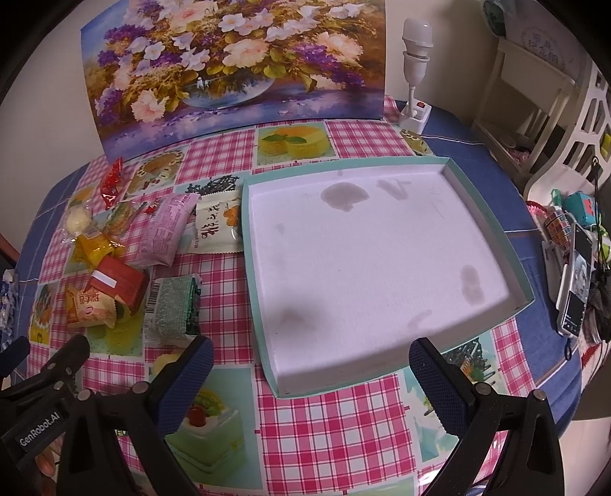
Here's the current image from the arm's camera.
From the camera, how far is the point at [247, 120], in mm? Around 347 mm.
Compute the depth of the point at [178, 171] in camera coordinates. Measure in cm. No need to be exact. Around 31 cm.
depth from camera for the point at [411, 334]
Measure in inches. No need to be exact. About 8 in.
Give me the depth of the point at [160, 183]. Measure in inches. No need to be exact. 12 in or so.
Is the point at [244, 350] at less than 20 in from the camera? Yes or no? Yes.
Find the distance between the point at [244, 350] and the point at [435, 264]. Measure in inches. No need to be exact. Roughly 8 in in a straight line.
